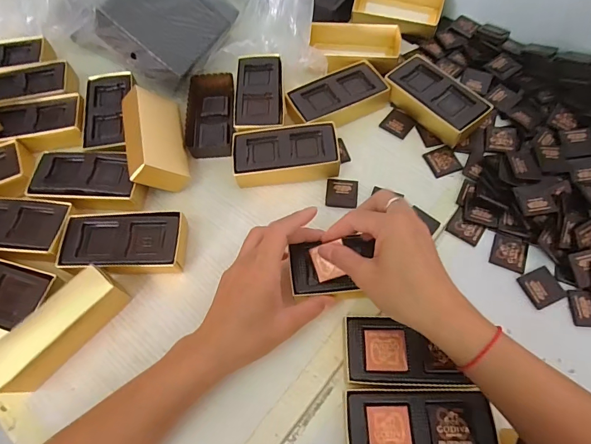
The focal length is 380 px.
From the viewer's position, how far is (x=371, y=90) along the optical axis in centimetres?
45.8

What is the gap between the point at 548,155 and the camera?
427mm

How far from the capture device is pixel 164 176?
15.97 inches

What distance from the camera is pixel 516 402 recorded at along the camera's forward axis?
244 millimetres

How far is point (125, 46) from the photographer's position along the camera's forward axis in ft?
1.51

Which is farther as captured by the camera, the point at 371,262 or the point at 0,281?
the point at 0,281

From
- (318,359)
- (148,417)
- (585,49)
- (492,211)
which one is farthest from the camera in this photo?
(585,49)

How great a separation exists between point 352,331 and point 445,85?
0.30 metres

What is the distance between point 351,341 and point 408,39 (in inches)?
16.93

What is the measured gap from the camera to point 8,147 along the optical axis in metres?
0.43

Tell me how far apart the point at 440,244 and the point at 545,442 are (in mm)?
196

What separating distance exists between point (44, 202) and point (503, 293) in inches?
18.54

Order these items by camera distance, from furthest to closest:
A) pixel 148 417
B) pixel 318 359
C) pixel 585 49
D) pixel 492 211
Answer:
pixel 585 49 > pixel 492 211 > pixel 318 359 > pixel 148 417

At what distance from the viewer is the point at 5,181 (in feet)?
1.33

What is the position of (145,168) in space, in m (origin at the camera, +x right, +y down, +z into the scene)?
(-0.151, -0.054, 0.387)

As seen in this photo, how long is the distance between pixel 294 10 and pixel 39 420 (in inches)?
19.80

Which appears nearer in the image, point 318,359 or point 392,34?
point 318,359

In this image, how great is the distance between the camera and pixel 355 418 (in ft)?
0.98

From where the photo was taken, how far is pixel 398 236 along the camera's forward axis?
29.3 centimetres

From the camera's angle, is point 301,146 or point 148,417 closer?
point 148,417

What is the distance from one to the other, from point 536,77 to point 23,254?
0.61 meters

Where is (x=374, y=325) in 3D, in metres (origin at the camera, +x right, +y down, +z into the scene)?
(0.068, 0.090, 0.333)

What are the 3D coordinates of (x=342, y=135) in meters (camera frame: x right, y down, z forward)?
(0.056, -0.104, 0.462)
